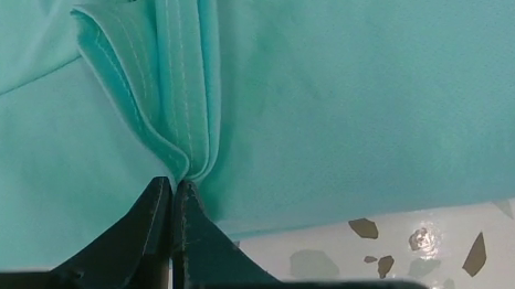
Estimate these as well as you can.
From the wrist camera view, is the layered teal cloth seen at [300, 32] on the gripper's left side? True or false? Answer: False.
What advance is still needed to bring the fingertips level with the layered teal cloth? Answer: 0.062 meters.
